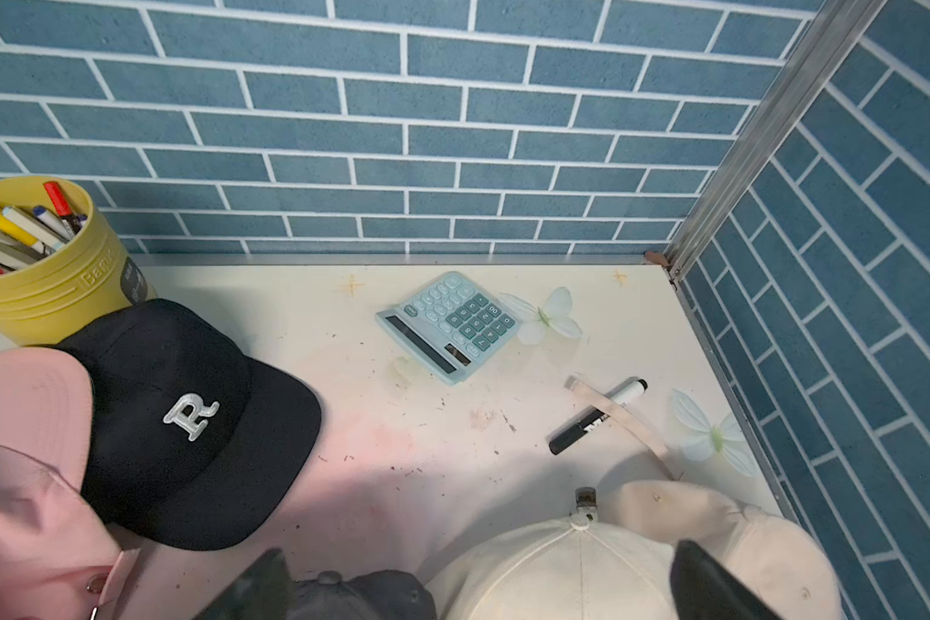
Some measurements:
Query: To get the tool pointing straight at the cream cap seen at (573, 597), which way do I go and by how much?
Result: Right 7 cm, then down 19 cm.
Query: Before grasping the loose beige strap seen at (619, 417), should you move the gripper right?
Result: Yes.
Query: Is the calculator seen at (449, 328) left or right of the gripper, and by how much?
Result: Left 3 cm.
Query: gripper pushed 17 cm where it points... still short of the loose beige strap seen at (619, 417)?
Result: Yes.
Query: Guess how far the calculator seen at (449, 328) is from the lens.
Result: 49 cm.
